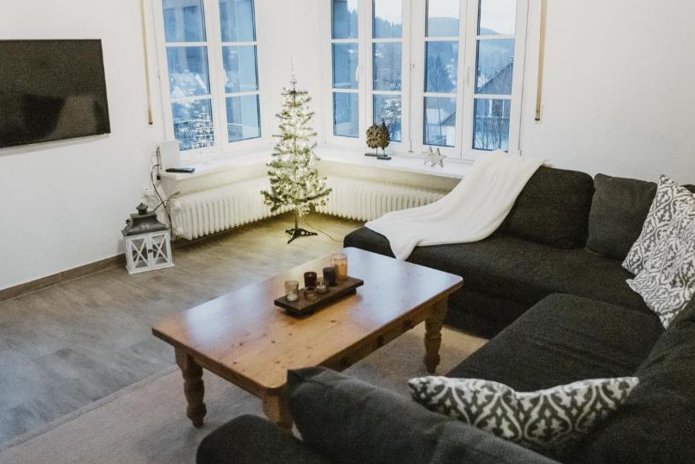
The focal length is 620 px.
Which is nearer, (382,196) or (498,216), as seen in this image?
(498,216)

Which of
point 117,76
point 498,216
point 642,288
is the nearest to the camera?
point 642,288

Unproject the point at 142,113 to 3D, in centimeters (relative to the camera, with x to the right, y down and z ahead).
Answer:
(-158, -91, 478)

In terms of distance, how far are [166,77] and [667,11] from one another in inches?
140

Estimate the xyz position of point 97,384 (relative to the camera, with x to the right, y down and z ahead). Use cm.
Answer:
(-126, 77, 314)

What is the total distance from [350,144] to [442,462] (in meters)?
4.81

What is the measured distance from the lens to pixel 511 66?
15.4ft

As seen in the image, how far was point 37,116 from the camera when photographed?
13.6 ft

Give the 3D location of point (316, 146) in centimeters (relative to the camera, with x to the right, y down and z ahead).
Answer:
(-29, -79, 572)

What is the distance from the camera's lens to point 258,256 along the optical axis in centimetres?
500

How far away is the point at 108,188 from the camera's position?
4653 millimetres

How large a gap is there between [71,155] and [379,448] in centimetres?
382

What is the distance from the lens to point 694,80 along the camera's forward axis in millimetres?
3886

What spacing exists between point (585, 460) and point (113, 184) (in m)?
4.08

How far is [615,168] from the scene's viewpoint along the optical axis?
4.32 m

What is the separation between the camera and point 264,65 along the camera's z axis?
5709 millimetres

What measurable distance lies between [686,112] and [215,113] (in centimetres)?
359

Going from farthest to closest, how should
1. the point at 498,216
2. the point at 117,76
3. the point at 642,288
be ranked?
the point at 117,76 > the point at 498,216 > the point at 642,288

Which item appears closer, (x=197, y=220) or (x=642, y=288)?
(x=642, y=288)

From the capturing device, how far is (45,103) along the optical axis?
13.7 ft

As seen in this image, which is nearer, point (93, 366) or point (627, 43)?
point (93, 366)

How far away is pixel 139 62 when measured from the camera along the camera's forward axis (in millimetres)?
4696

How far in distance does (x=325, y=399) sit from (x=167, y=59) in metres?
4.11
